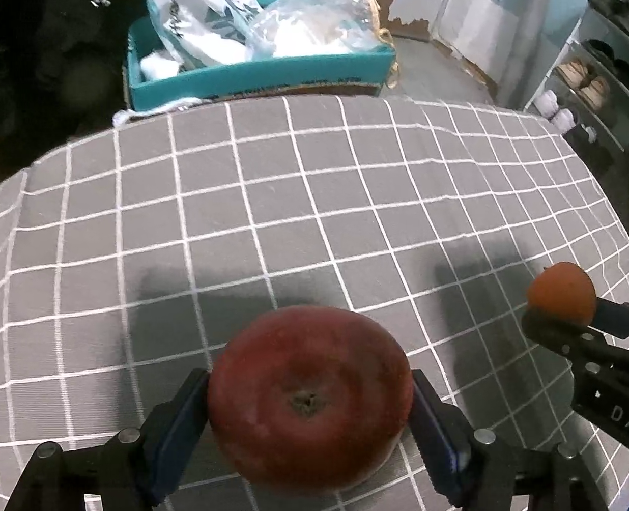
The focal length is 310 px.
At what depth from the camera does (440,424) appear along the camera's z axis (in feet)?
0.24

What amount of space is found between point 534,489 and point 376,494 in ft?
0.32

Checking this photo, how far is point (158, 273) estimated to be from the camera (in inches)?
6.20

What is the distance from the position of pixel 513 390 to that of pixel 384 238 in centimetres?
13.4

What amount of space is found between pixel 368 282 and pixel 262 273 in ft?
0.20

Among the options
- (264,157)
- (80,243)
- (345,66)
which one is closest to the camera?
(80,243)

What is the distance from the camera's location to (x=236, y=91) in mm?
327

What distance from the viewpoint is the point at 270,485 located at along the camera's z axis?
0.07 metres

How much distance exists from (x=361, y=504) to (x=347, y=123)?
0.24 m

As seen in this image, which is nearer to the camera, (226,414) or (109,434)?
(226,414)

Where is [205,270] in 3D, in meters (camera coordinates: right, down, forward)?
(-0.060, 0.007, 0.165)

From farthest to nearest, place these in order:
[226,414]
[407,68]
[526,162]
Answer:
[407,68]
[526,162]
[226,414]

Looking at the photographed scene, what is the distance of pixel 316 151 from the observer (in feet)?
0.69

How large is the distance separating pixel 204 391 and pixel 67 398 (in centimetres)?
9.1

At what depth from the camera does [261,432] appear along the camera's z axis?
0.07 metres

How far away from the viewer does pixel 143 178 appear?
0.18 meters

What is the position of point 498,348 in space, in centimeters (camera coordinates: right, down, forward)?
(12.4, 5.9, 17.5)

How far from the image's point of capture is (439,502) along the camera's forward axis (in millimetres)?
120

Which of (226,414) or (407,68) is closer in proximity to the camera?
(226,414)

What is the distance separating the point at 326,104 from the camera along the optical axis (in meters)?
0.21

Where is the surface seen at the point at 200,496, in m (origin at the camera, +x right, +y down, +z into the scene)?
(-0.053, 0.111, 0.106)

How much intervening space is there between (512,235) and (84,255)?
312 mm

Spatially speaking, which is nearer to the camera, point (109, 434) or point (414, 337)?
point (109, 434)
